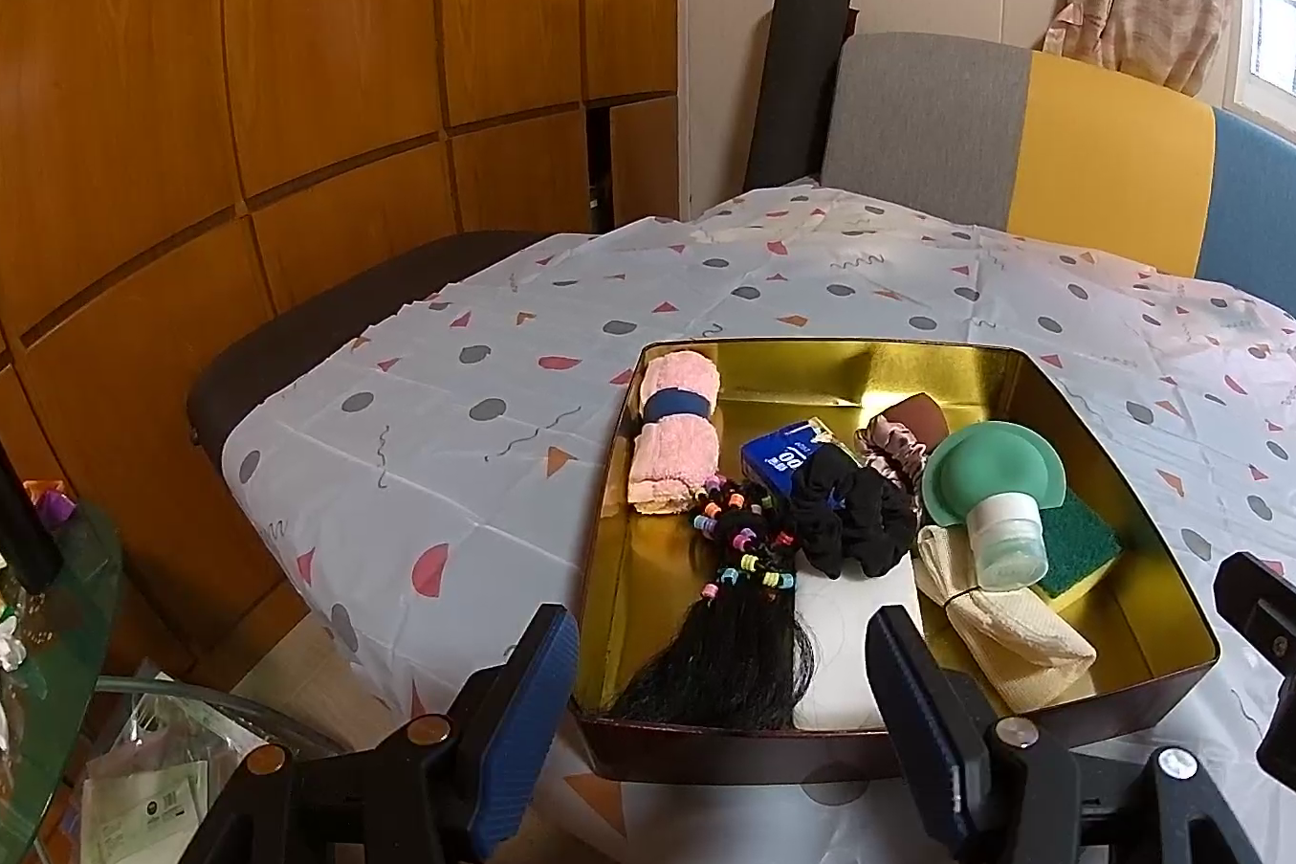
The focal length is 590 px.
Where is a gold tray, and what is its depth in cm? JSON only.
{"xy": [1145, 624], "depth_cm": 23.6}
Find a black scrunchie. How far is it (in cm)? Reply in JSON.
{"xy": [868, 524], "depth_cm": 24.8}
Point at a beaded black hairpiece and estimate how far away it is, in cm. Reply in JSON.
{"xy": [735, 667], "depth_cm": 21.1}
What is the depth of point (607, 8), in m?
1.00
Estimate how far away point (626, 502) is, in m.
0.31
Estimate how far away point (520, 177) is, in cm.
100.6
